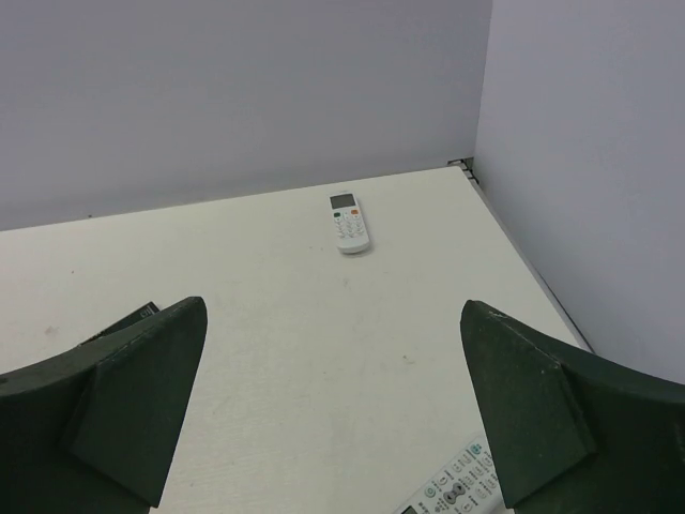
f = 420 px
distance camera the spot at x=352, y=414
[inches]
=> Around 16.1 in.
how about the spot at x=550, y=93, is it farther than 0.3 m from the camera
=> yes
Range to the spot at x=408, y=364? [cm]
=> Depth: 44.6 cm.
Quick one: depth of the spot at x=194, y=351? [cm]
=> Estimated at 13.7 cm.
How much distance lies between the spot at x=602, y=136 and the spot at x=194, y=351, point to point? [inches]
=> Just about 17.7 in.
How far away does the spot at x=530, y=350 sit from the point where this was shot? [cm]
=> The camera is 9.7 cm from the spot at x=530, y=350.
